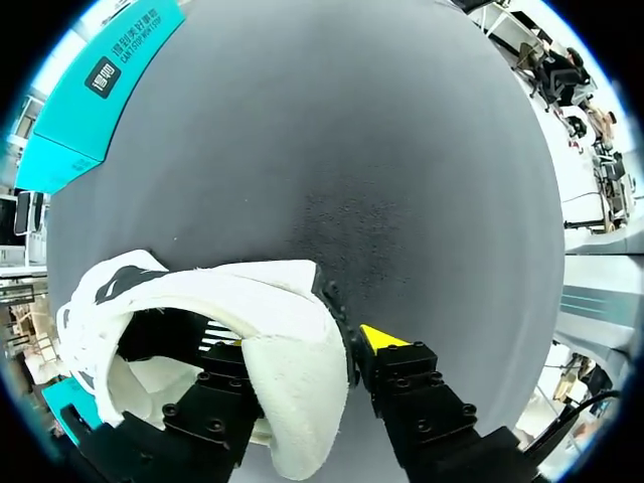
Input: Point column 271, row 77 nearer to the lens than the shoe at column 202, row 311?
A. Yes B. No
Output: B
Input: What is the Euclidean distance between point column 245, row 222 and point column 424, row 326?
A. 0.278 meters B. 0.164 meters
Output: B
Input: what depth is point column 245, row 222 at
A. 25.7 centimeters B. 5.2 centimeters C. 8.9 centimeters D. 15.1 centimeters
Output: D
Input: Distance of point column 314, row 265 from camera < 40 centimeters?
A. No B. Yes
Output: B
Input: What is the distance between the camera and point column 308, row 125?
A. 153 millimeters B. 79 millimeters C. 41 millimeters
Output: A
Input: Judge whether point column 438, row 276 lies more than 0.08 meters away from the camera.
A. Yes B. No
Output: A
